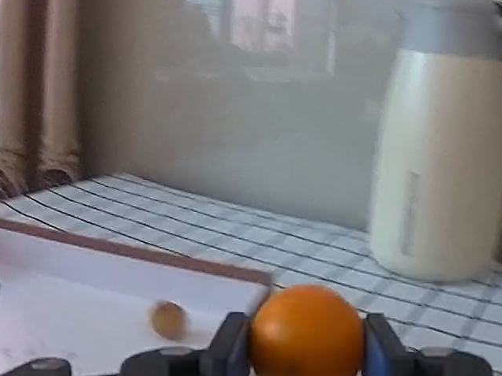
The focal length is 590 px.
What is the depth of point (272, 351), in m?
0.132
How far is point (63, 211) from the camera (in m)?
0.665
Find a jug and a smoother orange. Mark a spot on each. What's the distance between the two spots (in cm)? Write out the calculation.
Jug: pixel (440, 173), depth ~ 52.4 cm
Smoother orange: pixel (305, 336), depth ~ 13.2 cm
Difference in the image plane ~ 12.9 cm
Depth difference = 52.4 - 13.2 = 39.2 cm
Total distance = sqrt(difference in the image plane**2 + depth difference**2) = sqrt(12.9**2 + 39.2**2) = 41.3 cm
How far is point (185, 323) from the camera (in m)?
0.410
